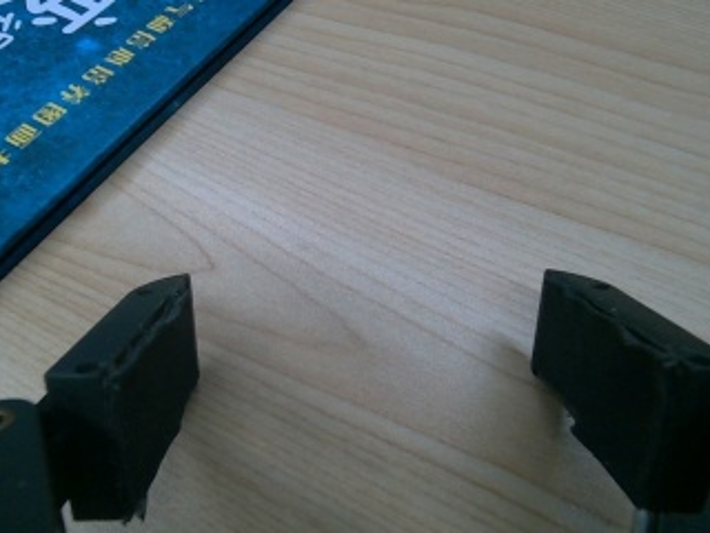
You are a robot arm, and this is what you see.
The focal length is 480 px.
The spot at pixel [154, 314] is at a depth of 2.8 in.
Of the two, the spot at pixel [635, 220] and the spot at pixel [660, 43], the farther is the spot at pixel [660, 43].
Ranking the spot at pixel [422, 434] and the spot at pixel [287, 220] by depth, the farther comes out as the spot at pixel [287, 220].
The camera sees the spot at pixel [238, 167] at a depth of 5.2 in.
